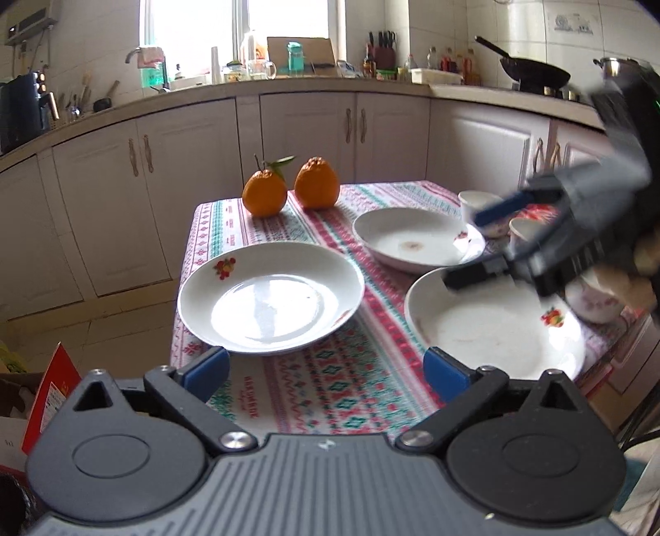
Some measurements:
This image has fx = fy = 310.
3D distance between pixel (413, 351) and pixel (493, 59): 1724 millimetres
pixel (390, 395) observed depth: 219 millimetres
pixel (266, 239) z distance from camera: 444 millimetres
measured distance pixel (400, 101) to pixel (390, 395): 1255 millimetres
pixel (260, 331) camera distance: 271 millimetres
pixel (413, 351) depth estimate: 257 millimetres
